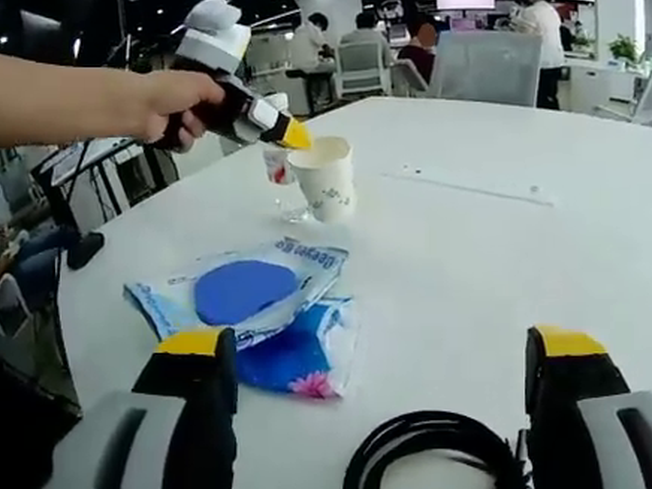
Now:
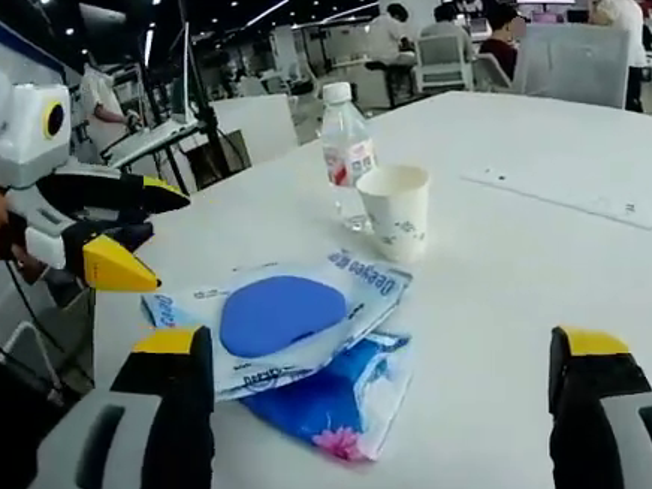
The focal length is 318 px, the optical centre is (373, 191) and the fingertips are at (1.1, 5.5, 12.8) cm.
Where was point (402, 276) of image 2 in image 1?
[340, 253]
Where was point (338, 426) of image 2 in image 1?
[307, 373]
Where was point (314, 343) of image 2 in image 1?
[277, 309]
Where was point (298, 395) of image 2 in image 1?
[269, 351]
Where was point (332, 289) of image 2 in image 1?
[283, 267]
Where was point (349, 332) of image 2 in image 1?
[304, 298]
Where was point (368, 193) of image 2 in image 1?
[297, 167]
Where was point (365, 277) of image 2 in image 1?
[309, 256]
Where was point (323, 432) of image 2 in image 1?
[295, 379]
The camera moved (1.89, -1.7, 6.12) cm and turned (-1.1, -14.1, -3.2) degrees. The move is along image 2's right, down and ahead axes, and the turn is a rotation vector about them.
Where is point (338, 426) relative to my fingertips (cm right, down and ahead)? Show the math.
Same point in image 1: (307, 373)
Lens distortion: too large to triangulate
Depth by eye ~ 16.1 cm
Right of the camera ~ -2.2 cm
Down from the camera ~ 15.0 cm
From the fingertips = (right, down, depth) - fingertips = (-2.2, 15.0, 16.1) - (1.1, 5.5, 12.8) = (-3.3, 9.5, 3.3) cm
Between the fingers? no
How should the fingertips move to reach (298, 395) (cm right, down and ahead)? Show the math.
Same point in image 1: (269, 351)
Lens distortion: too large to triangulate
Depth by eye ~ 18.6 cm
Right of the camera ~ -5.3 cm
Down from the camera ~ 14.4 cm
From the fingertips = (right, down, depth) - fingertips = (-5.3, 14.4, 18.6) - (1.1, 5.5, 12.8) = (-6.4, 8.9, 5.8) cm
Between the fingers? no
